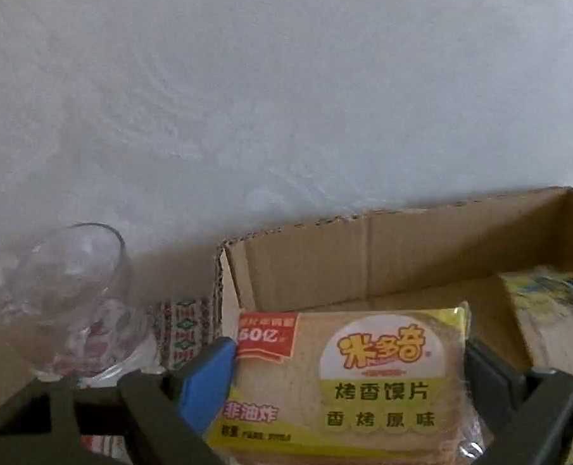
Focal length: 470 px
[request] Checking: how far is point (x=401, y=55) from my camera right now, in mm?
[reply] 252 mm
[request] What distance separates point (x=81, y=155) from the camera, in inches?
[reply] 11.2 in
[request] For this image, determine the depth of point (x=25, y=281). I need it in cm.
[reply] 28.0 cm
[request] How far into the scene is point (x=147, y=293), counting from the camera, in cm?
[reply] 35.1 cm
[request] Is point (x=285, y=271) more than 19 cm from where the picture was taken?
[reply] yes
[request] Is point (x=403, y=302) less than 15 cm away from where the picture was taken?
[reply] no
